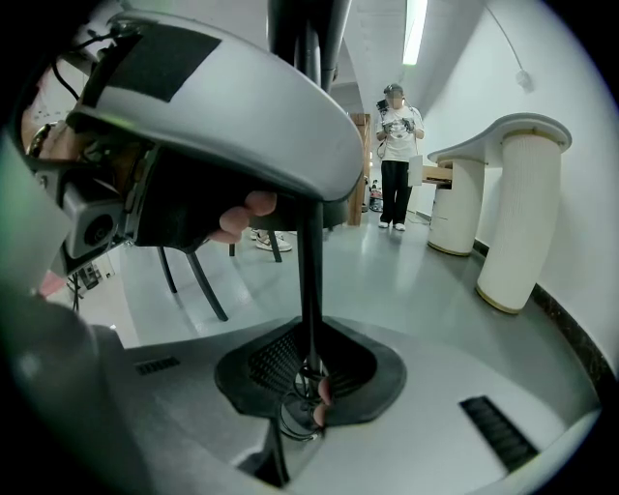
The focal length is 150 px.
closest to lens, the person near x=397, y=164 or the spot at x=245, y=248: the spot at x=245, y=248
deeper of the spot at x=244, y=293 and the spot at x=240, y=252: the spot at x=240, y=252
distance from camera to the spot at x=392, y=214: 151.3 centimeters
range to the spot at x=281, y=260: 82.3 centimeters
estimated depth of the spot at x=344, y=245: 108.1 centimeters
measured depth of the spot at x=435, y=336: 33.2 centimeters
